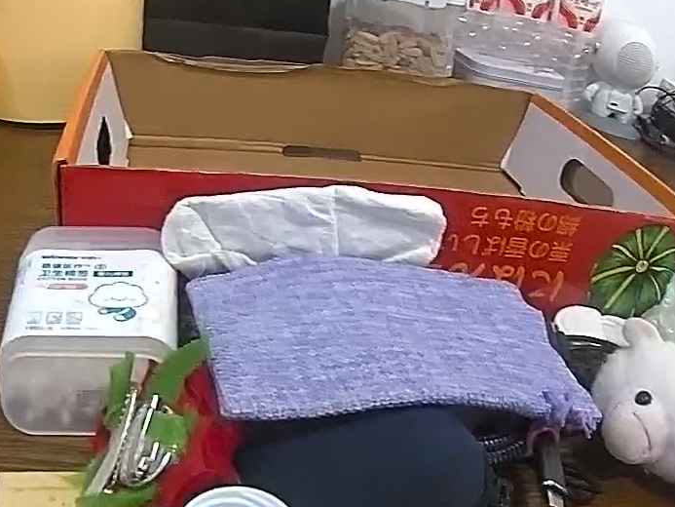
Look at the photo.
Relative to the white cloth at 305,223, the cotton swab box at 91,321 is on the left in the image.
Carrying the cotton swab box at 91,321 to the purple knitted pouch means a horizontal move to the right in the frame.
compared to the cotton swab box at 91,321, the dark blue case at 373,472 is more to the right in this shot.
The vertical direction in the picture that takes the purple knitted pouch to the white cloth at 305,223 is up.
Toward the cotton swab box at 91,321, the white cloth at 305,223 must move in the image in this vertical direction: down.
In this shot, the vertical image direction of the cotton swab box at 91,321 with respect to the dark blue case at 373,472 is up.
